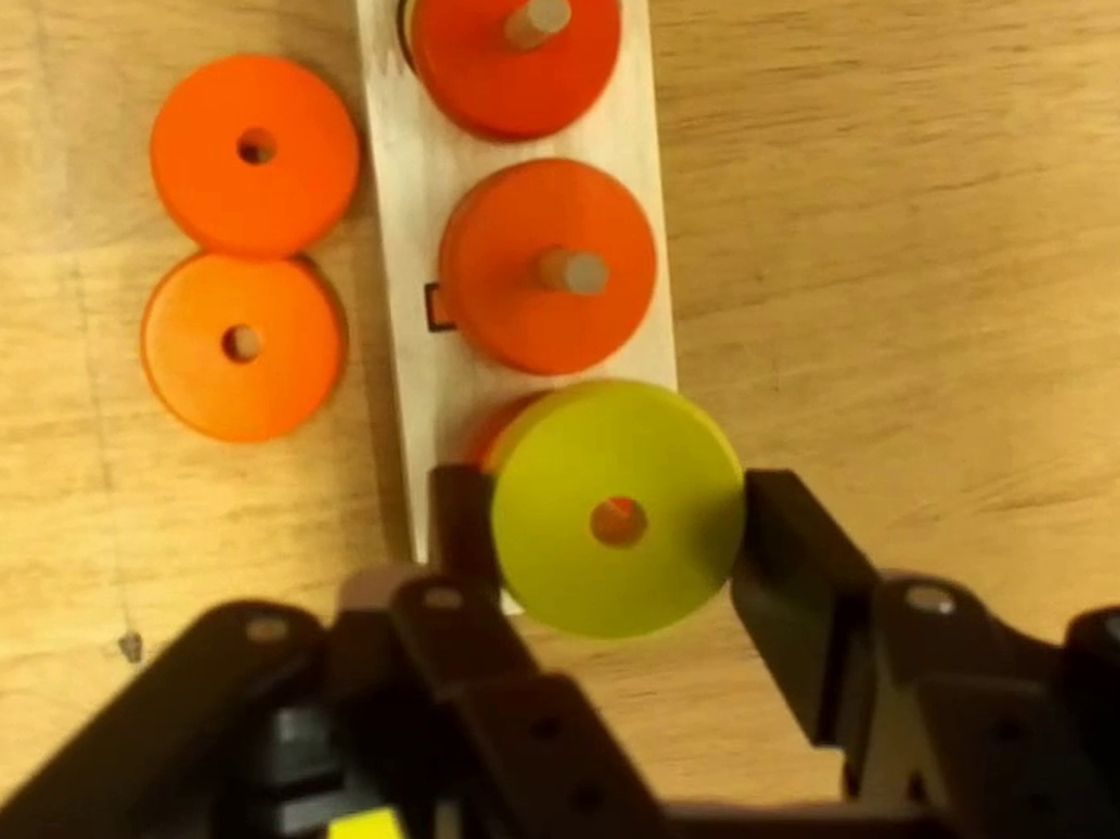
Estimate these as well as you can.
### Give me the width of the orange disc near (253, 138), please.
3.6 cm

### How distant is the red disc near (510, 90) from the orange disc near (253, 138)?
4.7 cm

